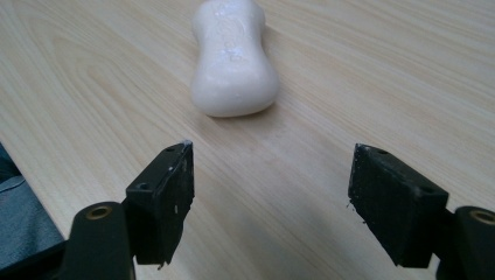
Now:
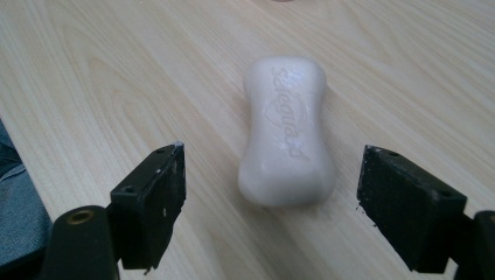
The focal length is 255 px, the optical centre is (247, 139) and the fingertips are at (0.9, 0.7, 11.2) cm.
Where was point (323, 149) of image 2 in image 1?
[262, 55]
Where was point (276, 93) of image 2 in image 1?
[216, 21]
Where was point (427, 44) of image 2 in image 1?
out of view
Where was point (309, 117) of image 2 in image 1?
[246, 32]
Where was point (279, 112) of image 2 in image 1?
[219, 33]
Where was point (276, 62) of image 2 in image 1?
[214, 1]
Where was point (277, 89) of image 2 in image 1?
[217, 18]
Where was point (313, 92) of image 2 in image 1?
[249, 16]
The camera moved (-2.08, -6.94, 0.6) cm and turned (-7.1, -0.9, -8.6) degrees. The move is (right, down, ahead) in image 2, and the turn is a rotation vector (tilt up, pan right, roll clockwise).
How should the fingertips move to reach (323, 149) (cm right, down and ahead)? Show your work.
In image 1: (262, 55)
Lens distortion: small
With the camera's turn undone = (262, 55) rotated by (7.1, 0.9, 8.6) degrees = (282, 22)
Disparity in y = 22 - 149 = -127 px
Pixels from centre = 22 - 139 = -117 px
Depth = (focal length * move down - pixels from centre * move ahead) / disparity = (255 * (-6.94) - (-117) * 0.6) / (-127) = (-1769.7 - (-70.2)) / (-127) = -1699.5 / (-127) = 13.4 cm
Right of the camera = (x - centre x) * depth / focal length = (323 - 247) * 13.4 / 255 = 4.0 cm
Down from the camera = (y - centre y) * depth / focal length = (149 - 139) * 13.4 / 255 = 0.5 cm
From the fingertips = (right, down, depth) - fingertips = (4.0, 0.5, 13.4) - (0.9, 0.7, 11.2) = (3.1, -0.2, 2.2) cm
Would closing now pinch that exact spot? no
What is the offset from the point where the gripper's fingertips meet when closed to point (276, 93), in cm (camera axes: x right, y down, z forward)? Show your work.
In image 1: (216, 21)
Lens distortion: small
With the camera's turn undone = (216, 21) rotated by (7.1, 0.9, 8.6) degrees = (240, -23)
Disparity in y = -23 - 93 = -116 px
Pixels from centre = -23 - 139 = -162 px
Depth = (focal length * move down - pixels from centre * move ahead) / disparity = (255 * (-6.94) - (-162) * 0.6) / (-116) = (-1769.7 - (-97.2)) / (-116) = -1672.5 / (-116) = 14.4 cm
Right of the camera = (x - centre x) * depth / focal length = (276 - 247) * 14.4 / 255 = 1.6 cm
Down from the camera = (y - centre y) * depth / focal length = (93 - 139) * 14.4 / 255 = -2.6 cm
From the fingertips = (right, down, depth) - fingertips = (1.6, -2.6, 14.4) - (0.9, 0.7, 11.2) = (0.7, -3.3, 3.2) cm
Would closing now pinch that exact spot? no
